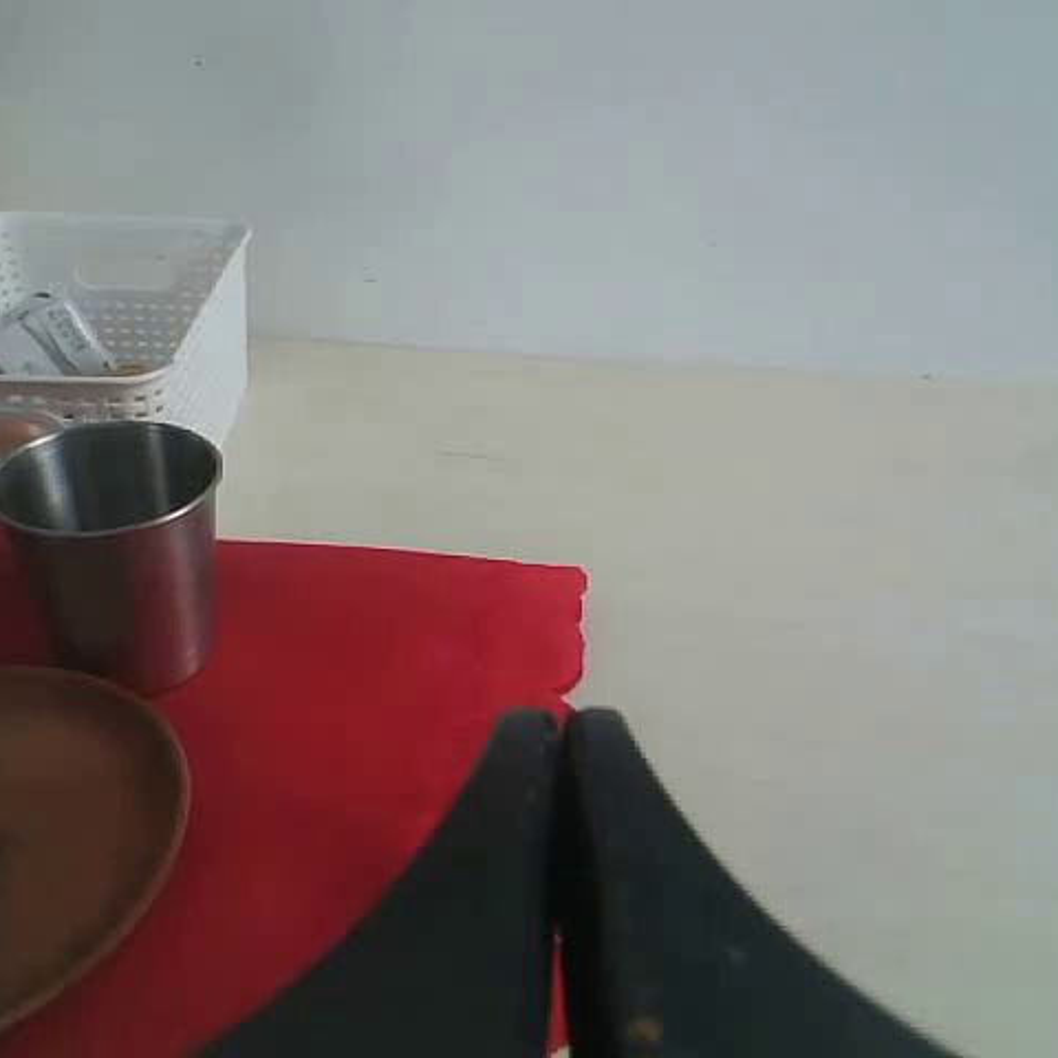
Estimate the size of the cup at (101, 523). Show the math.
Actual size ≈ 9.3 cm
Opposite edges: (95, 673), (105, 424)
Size in the image = sqrt((105 - 95)^2 + (673 - 424)^2) = 249 px
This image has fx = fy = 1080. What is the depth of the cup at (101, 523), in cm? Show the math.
Distance from the camera = focal length * actual size / size in the image = 1080 * 9.3 / 249 = 40.3 cm
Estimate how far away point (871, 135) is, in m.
0.614
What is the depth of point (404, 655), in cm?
41.9
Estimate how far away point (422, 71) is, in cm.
61.2
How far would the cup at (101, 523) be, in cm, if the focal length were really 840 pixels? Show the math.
Distance from the camera = focal length * actual size / size in the image = 840 * 9.3 / 249 = 31.4 cm
